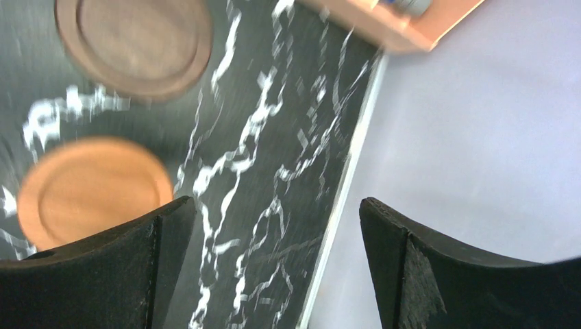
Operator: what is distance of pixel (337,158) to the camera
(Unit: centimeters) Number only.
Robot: 30.3
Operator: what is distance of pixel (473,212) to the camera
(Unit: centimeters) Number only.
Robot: 24.5
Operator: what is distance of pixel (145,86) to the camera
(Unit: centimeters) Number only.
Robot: 19.7
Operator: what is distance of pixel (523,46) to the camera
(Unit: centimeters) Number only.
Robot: 23.0
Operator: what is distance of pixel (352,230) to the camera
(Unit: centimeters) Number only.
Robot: 34.6
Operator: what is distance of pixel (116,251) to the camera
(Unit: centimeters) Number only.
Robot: 8.2
